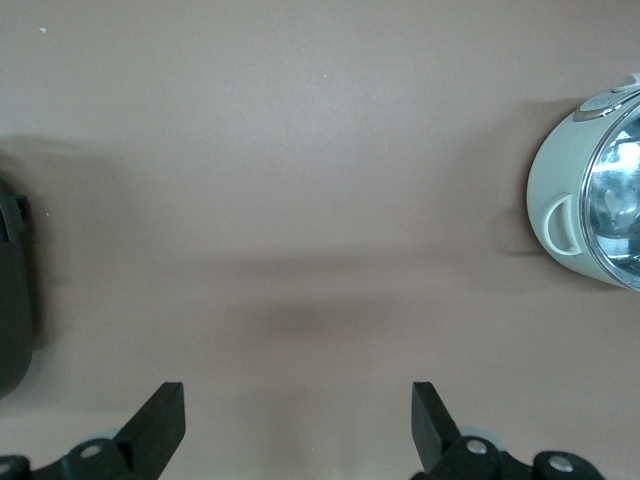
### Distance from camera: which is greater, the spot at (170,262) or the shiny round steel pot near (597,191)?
The spot at (170,262).

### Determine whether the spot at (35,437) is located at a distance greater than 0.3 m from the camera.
Yes.

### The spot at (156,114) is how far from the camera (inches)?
20.8 in.

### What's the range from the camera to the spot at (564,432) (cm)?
62.3 cm.

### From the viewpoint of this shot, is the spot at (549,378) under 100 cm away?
Yes.

